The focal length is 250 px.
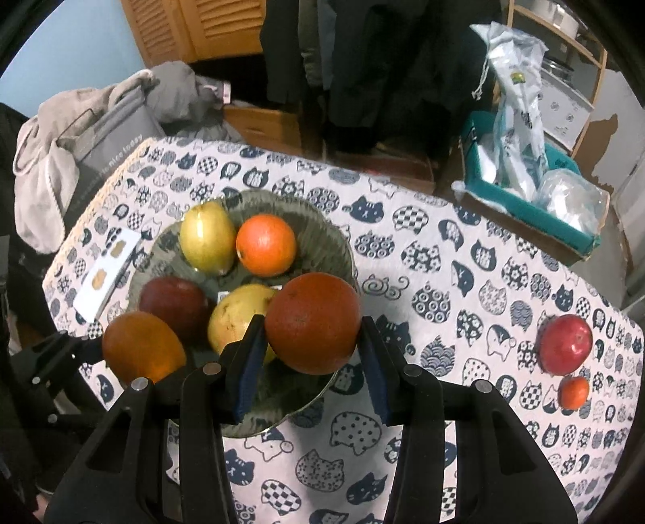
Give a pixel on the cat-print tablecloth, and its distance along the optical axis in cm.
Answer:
(464, 282), 22.7 cm

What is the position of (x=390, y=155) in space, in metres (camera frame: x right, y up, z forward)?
(0.239, 0.320, 0.680)

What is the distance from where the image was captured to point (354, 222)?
27.7 centimetres

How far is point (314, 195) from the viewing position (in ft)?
0.99

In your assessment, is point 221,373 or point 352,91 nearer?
point 221,373

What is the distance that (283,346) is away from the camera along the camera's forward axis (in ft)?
0.32

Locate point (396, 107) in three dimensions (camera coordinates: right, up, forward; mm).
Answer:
(192, 350, 467)

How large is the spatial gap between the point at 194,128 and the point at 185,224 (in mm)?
653

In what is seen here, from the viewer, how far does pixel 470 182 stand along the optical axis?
0.35m

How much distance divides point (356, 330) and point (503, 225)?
1.409 feet

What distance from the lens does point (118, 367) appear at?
117 millimetres

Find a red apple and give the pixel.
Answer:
(565, 343)

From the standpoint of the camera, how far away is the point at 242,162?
13.14 inches

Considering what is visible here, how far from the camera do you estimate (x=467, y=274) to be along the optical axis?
22.9 cm

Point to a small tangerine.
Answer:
[573,391]

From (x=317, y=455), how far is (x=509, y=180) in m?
0.53

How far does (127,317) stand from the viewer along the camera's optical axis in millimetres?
131

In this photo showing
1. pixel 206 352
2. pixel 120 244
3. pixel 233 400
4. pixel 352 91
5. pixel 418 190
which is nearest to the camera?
pixel 233 400

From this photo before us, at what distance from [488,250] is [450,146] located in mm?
410

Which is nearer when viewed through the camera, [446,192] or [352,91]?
[352,91]
